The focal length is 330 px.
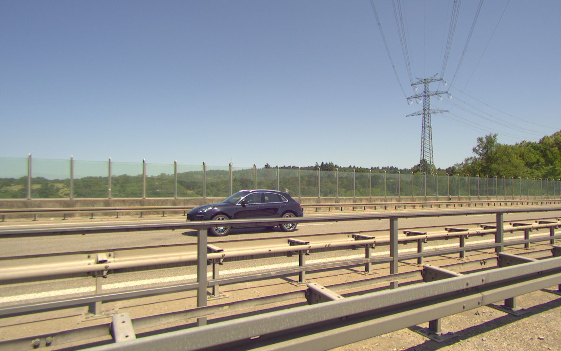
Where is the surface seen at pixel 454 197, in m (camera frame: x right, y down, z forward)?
(20.10, 2.42, 38.25)

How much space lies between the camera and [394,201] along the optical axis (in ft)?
104

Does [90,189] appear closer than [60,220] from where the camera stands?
No

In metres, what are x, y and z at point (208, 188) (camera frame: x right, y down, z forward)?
(-5.14, 0.91, 23.96)

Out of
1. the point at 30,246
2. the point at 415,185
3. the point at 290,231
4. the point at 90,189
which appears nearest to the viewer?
the point at 30,246

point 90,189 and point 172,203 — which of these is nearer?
point 90,189

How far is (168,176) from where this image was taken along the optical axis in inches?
903

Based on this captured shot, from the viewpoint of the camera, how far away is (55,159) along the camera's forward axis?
19741 millimetres

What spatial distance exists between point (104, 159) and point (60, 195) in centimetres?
310

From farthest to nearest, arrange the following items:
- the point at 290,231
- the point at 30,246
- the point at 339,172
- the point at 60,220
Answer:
the point at 339,172 > the point at 60,220 > the point at 290,231 > the point at 30,246

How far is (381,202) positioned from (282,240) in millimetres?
22536

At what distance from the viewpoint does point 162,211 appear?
2243 cm

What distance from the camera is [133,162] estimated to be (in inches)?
858

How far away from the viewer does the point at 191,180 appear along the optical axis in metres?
23.8

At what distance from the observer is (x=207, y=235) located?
11.3 m

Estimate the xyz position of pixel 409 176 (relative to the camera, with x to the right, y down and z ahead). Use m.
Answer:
(13.57, 0.15, 35.04)

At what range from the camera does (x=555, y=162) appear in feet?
256

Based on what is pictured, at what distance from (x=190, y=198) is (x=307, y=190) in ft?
38.8

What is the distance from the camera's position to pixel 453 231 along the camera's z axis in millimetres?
6721

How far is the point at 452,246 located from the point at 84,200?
20104 mm

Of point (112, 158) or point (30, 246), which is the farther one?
point (112, 158)

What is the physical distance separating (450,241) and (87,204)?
777 inches

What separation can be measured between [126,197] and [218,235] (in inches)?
493
